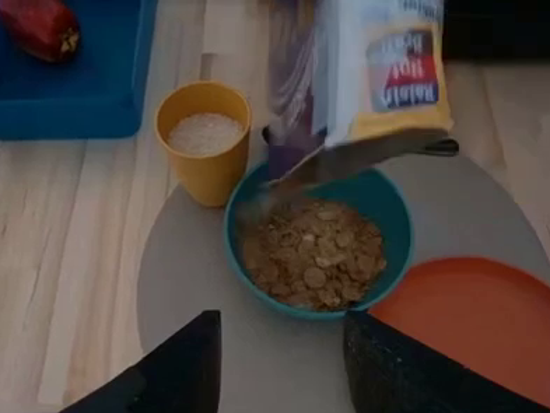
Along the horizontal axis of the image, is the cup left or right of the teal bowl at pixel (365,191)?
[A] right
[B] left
B
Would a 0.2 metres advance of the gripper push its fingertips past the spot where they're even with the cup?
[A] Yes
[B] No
B
